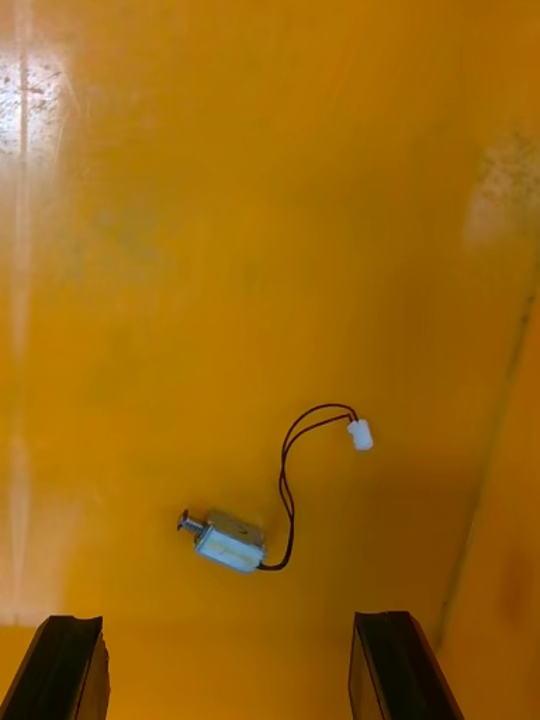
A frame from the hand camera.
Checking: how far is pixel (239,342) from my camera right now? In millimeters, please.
165
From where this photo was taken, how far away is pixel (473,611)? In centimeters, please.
19.1
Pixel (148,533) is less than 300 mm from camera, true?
yes
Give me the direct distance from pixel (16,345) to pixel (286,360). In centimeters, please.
7.9
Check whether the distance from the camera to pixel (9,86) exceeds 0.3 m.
no
